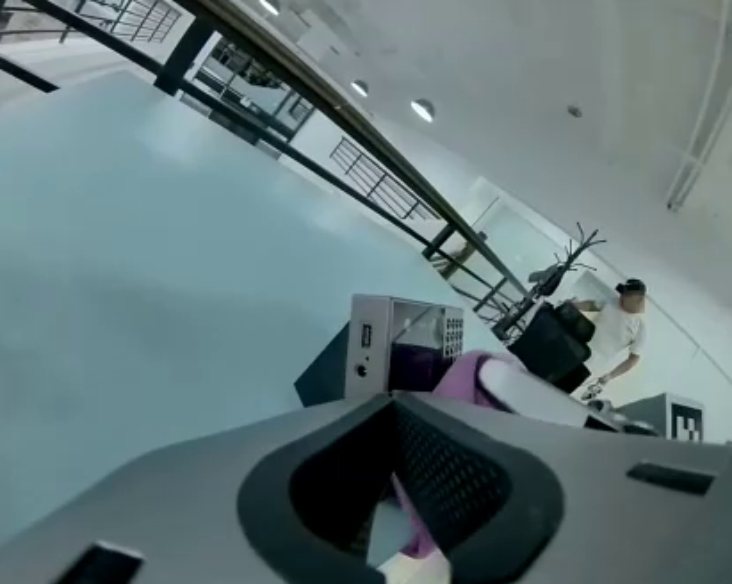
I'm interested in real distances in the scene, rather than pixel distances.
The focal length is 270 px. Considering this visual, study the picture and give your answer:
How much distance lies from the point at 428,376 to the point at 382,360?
0.05 meters

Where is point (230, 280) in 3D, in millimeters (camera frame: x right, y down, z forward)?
(-128, -9, 245)

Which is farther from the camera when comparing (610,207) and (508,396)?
(610,207)

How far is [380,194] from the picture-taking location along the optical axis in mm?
5788

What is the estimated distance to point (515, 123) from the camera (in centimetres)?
340.1

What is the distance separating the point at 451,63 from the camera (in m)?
3.15

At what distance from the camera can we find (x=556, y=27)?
5.007 feet

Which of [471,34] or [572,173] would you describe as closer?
[471,34]

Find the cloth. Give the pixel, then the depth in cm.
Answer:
(455,378), 17.1 cm

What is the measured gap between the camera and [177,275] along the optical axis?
202 millimetres

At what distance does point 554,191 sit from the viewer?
3343 millimetres

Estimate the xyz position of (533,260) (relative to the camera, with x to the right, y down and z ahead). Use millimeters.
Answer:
(2947, -490, 4182)

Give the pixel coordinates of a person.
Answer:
(624, 332)

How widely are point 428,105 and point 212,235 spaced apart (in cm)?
470.2

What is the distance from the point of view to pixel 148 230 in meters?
0.21

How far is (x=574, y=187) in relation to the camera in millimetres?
3204

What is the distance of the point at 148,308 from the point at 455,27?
14.452 feet

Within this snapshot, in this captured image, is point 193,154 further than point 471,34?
No

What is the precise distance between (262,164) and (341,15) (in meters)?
5.67
